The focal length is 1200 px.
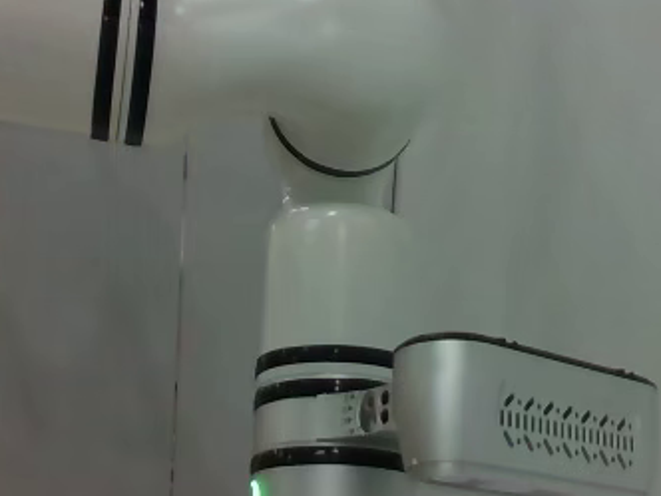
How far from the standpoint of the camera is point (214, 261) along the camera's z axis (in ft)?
6.40

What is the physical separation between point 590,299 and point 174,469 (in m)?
0.92

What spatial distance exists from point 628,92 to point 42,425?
111.5cm

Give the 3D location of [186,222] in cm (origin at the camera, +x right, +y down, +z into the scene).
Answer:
(-22.5, -4.0, 192.4)

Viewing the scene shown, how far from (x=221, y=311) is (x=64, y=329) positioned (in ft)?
0.80

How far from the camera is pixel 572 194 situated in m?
1.38

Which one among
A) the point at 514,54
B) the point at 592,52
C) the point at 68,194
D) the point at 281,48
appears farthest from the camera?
the point at 68,194

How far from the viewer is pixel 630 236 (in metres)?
1.25

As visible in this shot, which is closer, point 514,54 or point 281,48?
point 281,48

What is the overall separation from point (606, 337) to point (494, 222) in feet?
1.16

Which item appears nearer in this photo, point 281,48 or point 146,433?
point 281,48

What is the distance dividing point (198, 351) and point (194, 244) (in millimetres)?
176

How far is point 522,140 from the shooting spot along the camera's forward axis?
5.024 ft

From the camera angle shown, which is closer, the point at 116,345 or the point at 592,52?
the point at 592,52

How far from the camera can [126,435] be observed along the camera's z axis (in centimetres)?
196.8

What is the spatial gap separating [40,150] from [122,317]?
0.927 feet

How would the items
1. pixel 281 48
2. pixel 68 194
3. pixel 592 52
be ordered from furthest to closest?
pixel 68 194 → pixel 592 52 → pixel 281 48

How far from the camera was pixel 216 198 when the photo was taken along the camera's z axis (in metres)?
1.93

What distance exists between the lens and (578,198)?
1366 mm

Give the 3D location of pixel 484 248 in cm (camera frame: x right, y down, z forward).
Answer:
(21.0, -0.1, 163.1)

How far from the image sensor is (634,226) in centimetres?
124.2

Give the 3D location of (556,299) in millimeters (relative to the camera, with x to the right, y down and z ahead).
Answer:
(267, 61, 1409)

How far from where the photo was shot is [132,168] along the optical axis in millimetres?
1900
